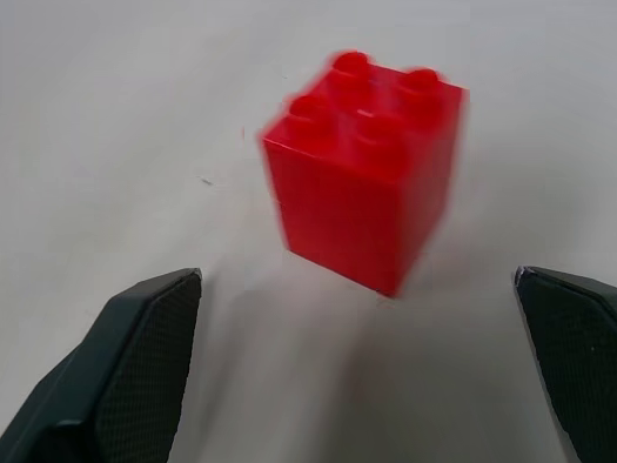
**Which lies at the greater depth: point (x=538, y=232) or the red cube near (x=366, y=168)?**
point (x=538, y=232)

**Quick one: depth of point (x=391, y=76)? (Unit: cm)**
9.4 cm

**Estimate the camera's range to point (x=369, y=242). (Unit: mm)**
90 mm

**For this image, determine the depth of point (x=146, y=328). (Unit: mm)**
70 mm

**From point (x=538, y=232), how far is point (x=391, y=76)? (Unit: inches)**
2.0 in

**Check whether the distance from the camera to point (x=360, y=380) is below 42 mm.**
no

